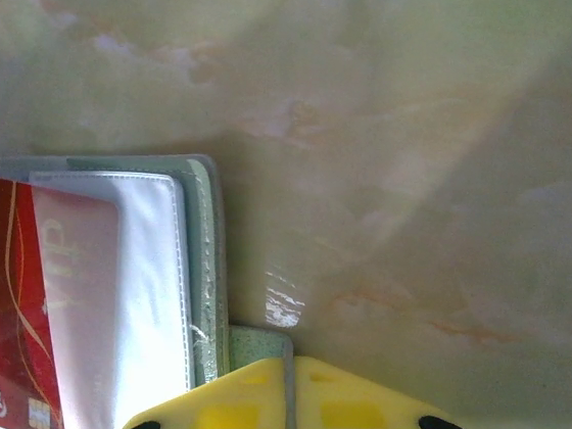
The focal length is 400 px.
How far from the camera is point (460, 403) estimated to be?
0.256 ft

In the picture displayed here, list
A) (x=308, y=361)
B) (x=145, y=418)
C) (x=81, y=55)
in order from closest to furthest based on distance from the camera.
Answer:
(x=145, y=418) < (x=308, y=361) < (x=81, y=55)

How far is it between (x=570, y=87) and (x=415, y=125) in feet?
0.080

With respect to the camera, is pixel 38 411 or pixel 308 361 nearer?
pixel 308 361

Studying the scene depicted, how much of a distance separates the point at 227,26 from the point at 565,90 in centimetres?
6.8

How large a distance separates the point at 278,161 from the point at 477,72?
0.042 m

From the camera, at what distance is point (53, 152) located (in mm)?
122

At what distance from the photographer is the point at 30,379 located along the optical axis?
0.121 meters

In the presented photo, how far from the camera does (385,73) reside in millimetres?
76

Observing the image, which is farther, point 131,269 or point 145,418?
point 131,269

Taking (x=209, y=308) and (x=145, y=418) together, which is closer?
(x=145, y=418)

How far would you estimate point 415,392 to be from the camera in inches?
3.22

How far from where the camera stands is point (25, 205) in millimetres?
110

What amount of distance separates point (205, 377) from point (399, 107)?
75 millimetres

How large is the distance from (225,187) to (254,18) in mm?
38

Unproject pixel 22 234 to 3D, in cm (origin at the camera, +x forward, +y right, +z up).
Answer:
(11.2, -7.6, -0.6)

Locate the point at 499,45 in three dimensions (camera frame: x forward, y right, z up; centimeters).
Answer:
(6.8, 3.6, 2.9)

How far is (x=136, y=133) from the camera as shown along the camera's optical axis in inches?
4.17

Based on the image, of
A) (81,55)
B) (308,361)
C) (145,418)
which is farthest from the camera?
(81,55)

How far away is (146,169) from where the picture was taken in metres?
0.095

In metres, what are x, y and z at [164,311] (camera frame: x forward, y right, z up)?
(0.096, -0.030, -0.024)

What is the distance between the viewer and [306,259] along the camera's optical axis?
8.9 centimetres

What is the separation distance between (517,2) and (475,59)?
0.010 meters
